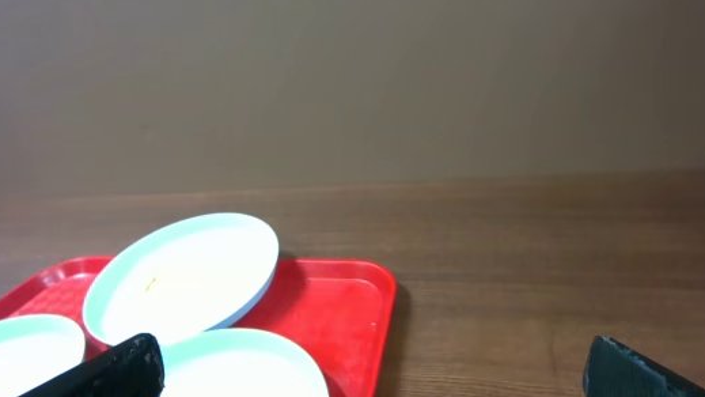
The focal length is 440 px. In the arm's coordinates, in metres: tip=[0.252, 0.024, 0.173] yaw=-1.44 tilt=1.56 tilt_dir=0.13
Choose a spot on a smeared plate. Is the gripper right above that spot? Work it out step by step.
Smeared plate: at (185, 279)
Where the gripper would land: below the picture
Gap right in the picture ~ -0.217 m
Gap up in the picture ~ 0.301 m
Picture right, in the arm's axes = (cos(yaw), sin(yaw)) = (cos(-1.44), sin(-1.44)) = (0.130, -0.991)
Picture up, in the arm's axes = (-sin(yaw), cos(yaw)) = (0.991, 0.130)
Move = gap right * picture right + gap up * picture up = -0.217 * (0.130, -0.991) + 0.301 * (0.991, 0.130) = (0.270, 0.254) m
Target = tip + move = (0.252, 0.024) + (0.270, 0.254) = (0.522, 0.278) m
Distance to move = sqrt(0.270**2 + 0.254**2) = 0.371 m
Lined up (within 0.02 m)? 0.371 >= 0.02, so no
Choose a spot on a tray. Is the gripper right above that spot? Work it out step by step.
Tray: at (325, 306)
Where the gripper would land: below the picture
Gap right in the picture ~ -0.065 m
Gap up in the picture ~ 0.247 m
Picture right, in the arm's axes = (cos(yaw), sin(yaw)) = (cos(-1.44), sin(-1.44)) = (0.130, -0.991)
Picture up, in the arm's axes = (-sin(yaw), cos(yaw)) = (0.991, 0.130)
Move = gap right * picture right + gap up * picture up = -0.065 * (0.130, -0.991) + 0.247 * (0.991, 0.130) = (0.236, 0.097) m
Target = tip + move = (0.252, 0.024) + (0.236, 0.097) = (0.488, 0.121) m
Distance to move = sqrt(0.236**2 + 0.097**2) = 0.255 m
Lined up (within 0.02 m)? 0.255 >= 0.02, so no
